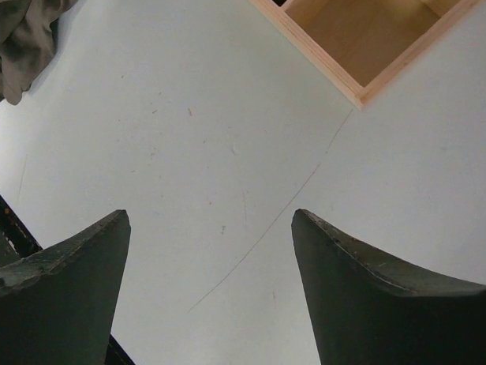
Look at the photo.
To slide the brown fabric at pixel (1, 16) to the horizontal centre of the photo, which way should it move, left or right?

right

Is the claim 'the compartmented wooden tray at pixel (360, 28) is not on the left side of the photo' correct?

yes

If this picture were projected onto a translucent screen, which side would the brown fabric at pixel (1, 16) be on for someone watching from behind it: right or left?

right

